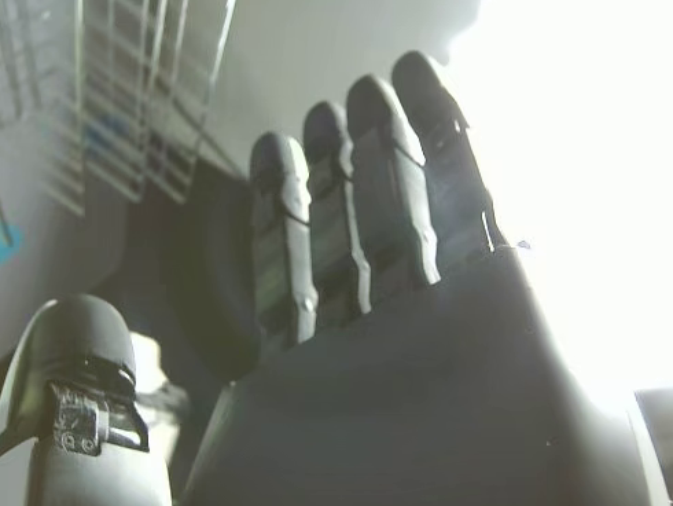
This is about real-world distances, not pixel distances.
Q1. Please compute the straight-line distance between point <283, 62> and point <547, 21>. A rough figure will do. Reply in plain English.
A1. Straight-line distance, point <283, 62> to point <547, 21>: 0.25 m.

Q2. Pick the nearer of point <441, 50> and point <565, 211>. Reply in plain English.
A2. In this photo, of point <441, 50> and point <565, 211>, the one closer to the camera is point <441, 50>.

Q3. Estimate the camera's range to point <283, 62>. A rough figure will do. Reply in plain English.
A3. Point <283, 62> appears at a camera distance of 0.47 m.

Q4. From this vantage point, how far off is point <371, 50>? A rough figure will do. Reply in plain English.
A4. The picture puts point <371, 50> at a depth of 0.43 m.

